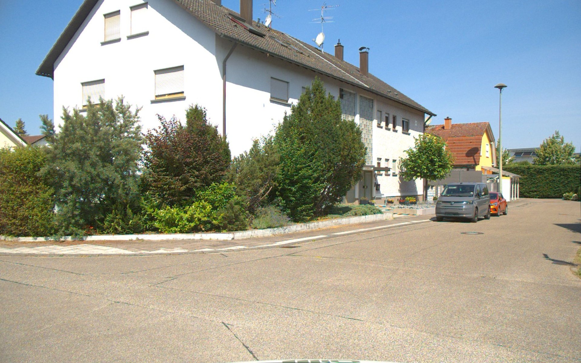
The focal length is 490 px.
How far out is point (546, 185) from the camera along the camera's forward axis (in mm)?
64422

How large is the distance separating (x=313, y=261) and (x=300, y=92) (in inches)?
525

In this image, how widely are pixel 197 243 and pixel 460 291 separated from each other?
755 centimetres

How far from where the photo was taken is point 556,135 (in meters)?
74.5

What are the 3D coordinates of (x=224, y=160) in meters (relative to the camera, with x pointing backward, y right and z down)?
(-15.52, -2.26, -0.54)

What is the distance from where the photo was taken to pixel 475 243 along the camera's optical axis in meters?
13.9

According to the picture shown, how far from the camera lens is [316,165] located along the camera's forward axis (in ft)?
58.4

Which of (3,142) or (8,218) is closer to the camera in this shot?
(8,218)

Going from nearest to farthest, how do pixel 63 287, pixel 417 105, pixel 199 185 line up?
1. pixel 63 287
2. pixel 199 185
3. pixel 417 105

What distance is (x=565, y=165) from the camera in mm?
62884

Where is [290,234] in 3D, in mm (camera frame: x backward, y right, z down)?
(-15782, -163, 1732)

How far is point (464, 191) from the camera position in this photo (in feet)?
90.0

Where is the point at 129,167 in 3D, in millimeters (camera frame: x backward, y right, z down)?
(-13210, -4469, -278)

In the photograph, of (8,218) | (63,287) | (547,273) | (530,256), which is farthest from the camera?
(8,218)

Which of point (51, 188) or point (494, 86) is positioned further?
point (494, 86)

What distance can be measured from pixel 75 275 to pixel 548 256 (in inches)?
407

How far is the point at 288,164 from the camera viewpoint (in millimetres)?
17028

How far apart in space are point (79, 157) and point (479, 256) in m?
10.3

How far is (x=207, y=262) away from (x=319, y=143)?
894 cm

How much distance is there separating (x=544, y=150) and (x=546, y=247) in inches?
2744

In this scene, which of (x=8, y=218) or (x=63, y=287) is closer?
(x=63, y=287)

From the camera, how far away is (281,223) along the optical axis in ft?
52.0

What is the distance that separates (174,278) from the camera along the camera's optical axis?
8.18 metres
